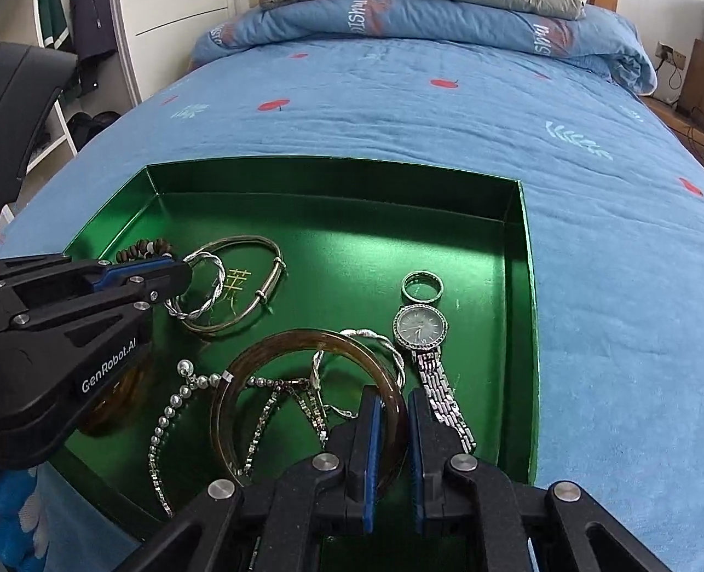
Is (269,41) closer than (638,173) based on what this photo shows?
No

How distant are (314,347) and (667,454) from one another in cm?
17.8

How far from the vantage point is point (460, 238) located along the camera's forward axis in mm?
189

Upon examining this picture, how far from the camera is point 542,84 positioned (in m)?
0.49

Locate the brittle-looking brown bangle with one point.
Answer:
(276, 352)

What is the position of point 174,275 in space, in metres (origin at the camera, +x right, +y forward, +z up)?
(-0.095, 0.162, 0.007)

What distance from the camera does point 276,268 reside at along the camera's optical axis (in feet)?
0.59

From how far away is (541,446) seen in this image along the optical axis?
111 mm

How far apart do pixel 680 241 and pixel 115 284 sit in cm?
40.1

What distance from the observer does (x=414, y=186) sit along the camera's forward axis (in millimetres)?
199

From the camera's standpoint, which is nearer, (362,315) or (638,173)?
(362,315)

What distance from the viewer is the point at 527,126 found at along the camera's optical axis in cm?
32.9

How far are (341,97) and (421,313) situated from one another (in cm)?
37.0

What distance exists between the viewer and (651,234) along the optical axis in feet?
0.64

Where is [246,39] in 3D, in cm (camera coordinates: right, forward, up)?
(-39.6, 90.1, 85.4)

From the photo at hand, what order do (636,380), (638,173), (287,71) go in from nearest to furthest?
(636,380) < (638,173) < (287,71)

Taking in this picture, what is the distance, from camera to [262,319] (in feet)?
0.54

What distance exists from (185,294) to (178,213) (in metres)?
0.10
